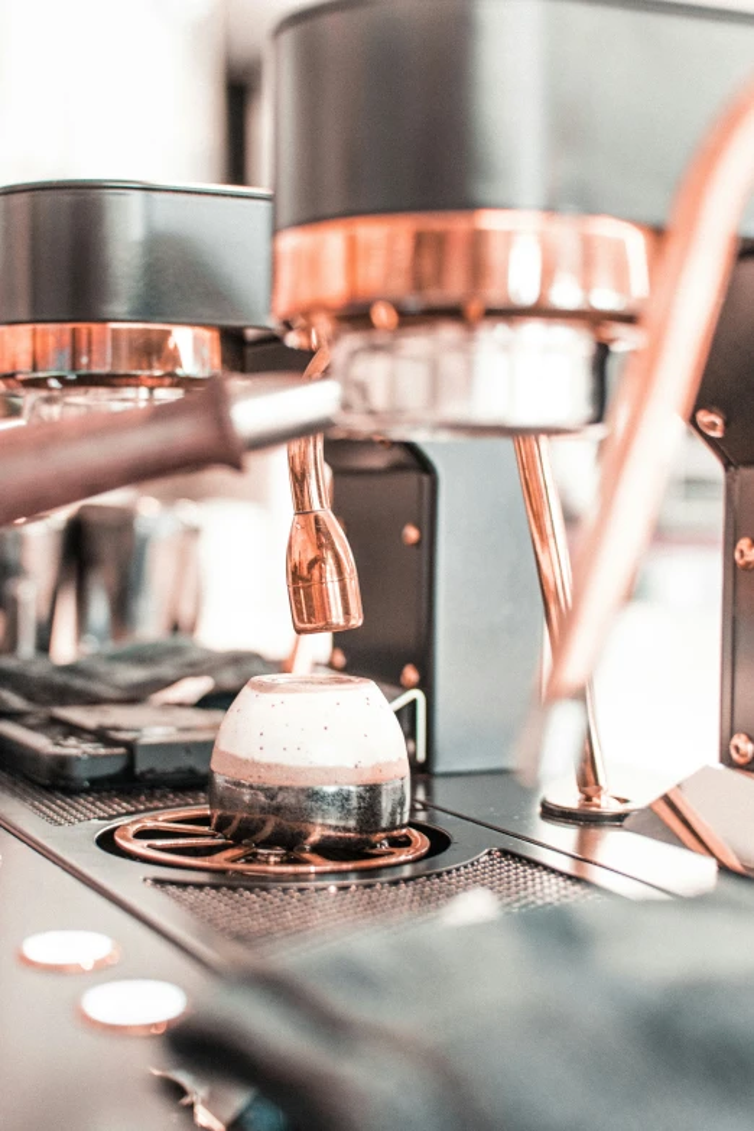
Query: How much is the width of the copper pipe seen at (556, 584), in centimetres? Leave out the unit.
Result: 1.1
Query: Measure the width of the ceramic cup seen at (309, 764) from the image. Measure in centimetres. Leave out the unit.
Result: 7.7
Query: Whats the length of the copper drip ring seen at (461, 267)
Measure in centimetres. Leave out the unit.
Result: 10.2
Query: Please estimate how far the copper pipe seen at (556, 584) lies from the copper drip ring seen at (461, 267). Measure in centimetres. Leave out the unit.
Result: 35.8
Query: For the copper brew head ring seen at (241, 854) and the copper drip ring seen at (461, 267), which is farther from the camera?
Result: copper brew head ring
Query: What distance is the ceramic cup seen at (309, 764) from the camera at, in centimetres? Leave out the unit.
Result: 83.6
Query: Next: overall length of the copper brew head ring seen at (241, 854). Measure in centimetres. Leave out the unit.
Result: 12.4
